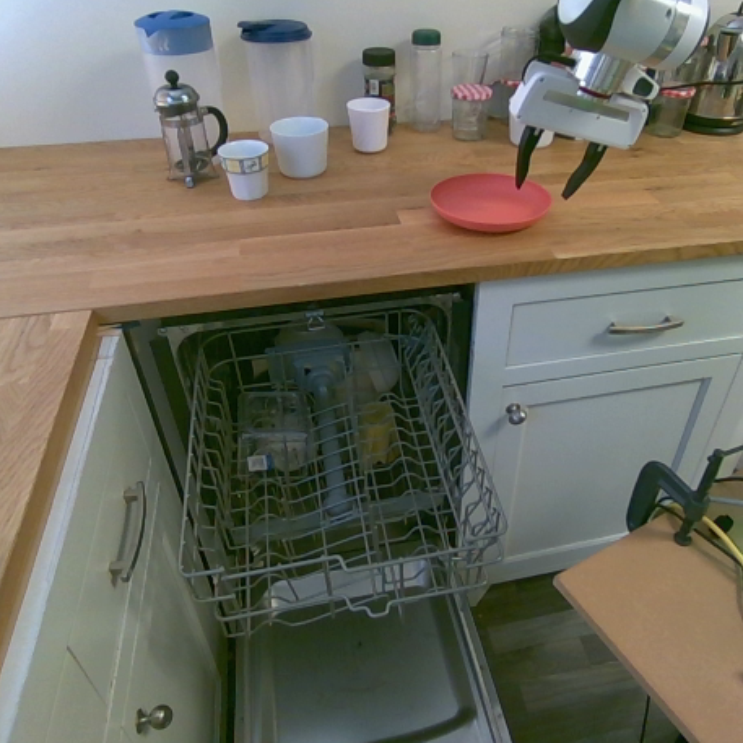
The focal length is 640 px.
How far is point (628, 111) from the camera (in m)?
0.907
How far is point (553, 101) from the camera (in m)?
0.877
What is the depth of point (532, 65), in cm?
85.4
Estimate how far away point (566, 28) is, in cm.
72.8
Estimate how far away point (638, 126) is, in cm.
91.8
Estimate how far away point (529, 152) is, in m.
0.928
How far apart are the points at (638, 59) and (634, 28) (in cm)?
5.0
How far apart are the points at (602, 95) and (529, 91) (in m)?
0.102
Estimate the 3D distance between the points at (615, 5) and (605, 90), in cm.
17.3
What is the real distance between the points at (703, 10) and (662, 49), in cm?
5.6
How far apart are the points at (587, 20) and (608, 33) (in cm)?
3.0
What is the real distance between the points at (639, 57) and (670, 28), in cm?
4.3
